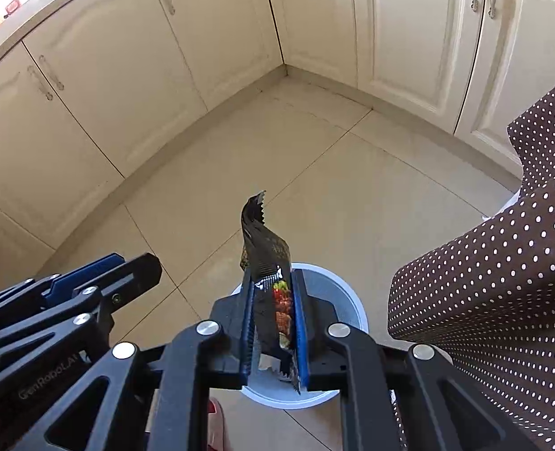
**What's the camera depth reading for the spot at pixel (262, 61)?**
Approximately 1040 mm

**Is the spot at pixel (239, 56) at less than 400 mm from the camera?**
No

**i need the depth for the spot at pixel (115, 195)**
Approximately 942 mm

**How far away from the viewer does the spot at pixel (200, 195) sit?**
Approximately 922 mm

